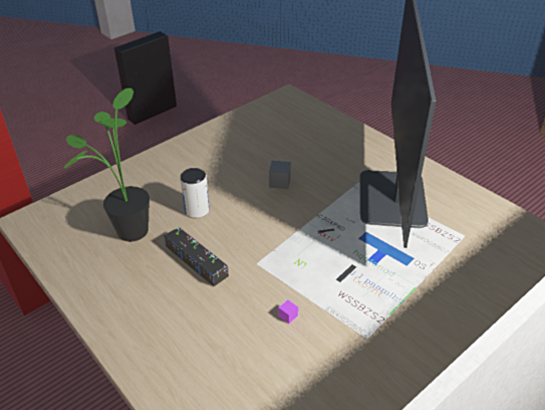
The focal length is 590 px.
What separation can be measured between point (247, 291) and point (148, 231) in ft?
1.074

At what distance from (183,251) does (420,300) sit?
55.1 cm

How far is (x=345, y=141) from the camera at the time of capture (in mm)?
1793

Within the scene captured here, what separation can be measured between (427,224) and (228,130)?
0.689m

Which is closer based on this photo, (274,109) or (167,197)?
(167,197)

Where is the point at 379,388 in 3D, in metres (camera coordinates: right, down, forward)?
(0.207, 0.355, 1.166)

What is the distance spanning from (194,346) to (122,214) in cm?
37.0

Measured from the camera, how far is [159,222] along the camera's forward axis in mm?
1524

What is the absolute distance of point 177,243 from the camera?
4.626 feet

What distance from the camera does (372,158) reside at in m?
1.727

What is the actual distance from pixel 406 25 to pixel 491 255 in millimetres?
593

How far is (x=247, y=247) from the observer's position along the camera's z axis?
4.772 feet

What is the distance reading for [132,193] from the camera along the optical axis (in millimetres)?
1454

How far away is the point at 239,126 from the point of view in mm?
1861

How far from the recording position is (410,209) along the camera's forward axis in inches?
48.39

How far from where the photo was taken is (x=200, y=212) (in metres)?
1.522

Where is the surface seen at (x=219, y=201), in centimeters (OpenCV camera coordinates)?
(-14.4, -1.0, 158.6)

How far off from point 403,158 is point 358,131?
0.482m

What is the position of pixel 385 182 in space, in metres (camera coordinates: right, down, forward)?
(0.309, -0.062, 1.627)
